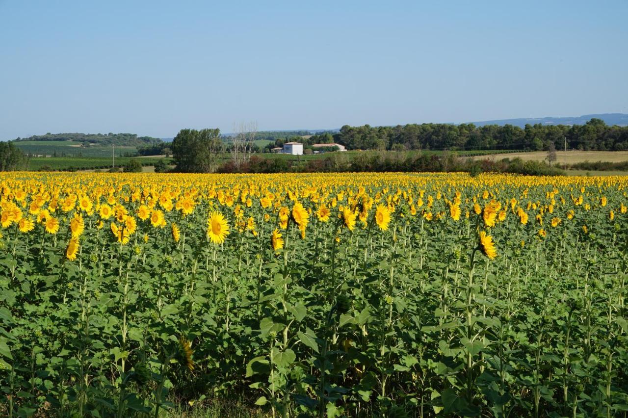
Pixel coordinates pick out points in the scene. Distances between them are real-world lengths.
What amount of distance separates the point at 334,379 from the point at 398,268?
8.18ft

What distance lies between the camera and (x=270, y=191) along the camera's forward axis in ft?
64.5

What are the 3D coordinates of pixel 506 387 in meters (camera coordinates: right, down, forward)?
(1.58, 1.47, 4.24)

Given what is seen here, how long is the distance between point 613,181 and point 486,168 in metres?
15.3

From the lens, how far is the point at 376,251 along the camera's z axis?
8.82 m

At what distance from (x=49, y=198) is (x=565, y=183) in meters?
26.2

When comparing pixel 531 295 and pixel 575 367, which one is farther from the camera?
pixel 531 295

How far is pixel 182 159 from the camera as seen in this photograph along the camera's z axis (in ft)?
228

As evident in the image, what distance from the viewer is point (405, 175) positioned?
1604 inches

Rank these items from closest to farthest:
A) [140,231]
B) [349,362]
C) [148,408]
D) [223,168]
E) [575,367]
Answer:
[148,408] < [575,367] < [349,362] < [140,231] < [223,168]

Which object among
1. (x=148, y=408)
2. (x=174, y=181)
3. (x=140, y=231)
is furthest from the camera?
(x=174, y=181)

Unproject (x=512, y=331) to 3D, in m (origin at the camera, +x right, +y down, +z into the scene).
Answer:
(1.99, 1.23, 5.18)

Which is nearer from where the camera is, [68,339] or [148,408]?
[148,408]

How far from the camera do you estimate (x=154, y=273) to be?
22.3 ft

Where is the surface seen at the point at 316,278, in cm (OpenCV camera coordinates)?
(3, 76, 563)

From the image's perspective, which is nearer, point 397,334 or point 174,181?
point 397,334

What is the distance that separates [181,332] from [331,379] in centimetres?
155

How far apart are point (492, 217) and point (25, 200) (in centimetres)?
1165

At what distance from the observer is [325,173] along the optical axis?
44250mm

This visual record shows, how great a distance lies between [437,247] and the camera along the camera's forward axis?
9.16 metres

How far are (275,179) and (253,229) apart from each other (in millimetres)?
21540

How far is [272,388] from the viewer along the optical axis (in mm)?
4219

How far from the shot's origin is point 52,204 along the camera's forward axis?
8195 mm
